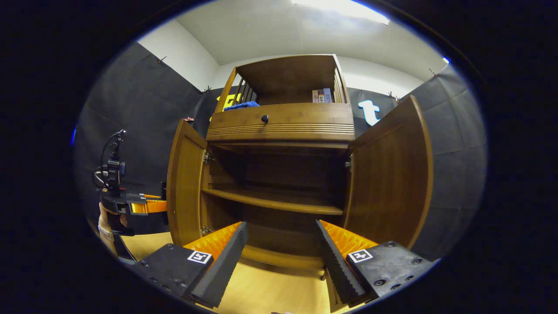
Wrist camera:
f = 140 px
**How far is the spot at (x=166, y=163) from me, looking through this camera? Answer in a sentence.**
The spot at (x=166, y=163) is at a depth of 812mm.

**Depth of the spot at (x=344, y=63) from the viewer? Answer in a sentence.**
Relative to the camera, the spot at (x=344, y=63) sits at a depth of 1273mm.

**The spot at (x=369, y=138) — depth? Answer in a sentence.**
Looking through the camera, the spot at (x=369, y=138) is about 252mm away.

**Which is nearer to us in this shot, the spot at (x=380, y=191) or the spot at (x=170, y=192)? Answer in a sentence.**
For the spot at (x=380, y=191) versus the spot at (x=170, y=192), closer to the camera is the spot at (x=380, y=191).

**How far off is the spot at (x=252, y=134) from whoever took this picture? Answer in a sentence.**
The spot at (x=252, y=134) lies at roughly 466mm from the camera.

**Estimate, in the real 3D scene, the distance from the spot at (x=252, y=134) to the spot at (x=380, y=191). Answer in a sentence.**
The distance of the spot at (x=252, y=134) from the spot at (x=380, y=191) is about 416mm.

